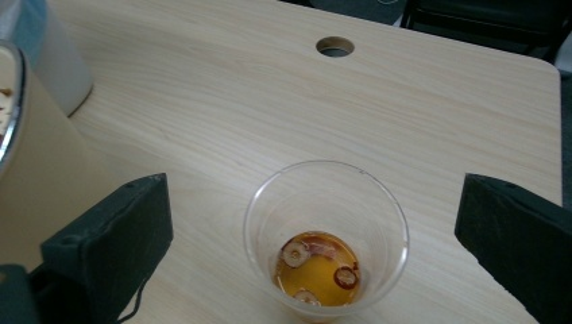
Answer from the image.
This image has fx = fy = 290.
Q: How far is the spot at (x=522, y=81) from me, looking through this camera (cm)?
A: 32.8 cm
Q: How far is the spot at (x=486, y=68) from where the picture was taken (cm)?
A: 34.4 cm
Q: which one is more distant the cup seen at (x=327, y=236) or the spot at (x=490, y=33)
A: the spot at (x=490, y=33)
Q: the depth at the spot at (x=217, y=66) (cm)?
A: 35.9 cm
Q: What distance separates the spot at (x=443, y=220) from the cup seen at (x=327, y=236) (cm)?
A: 10.2 cm
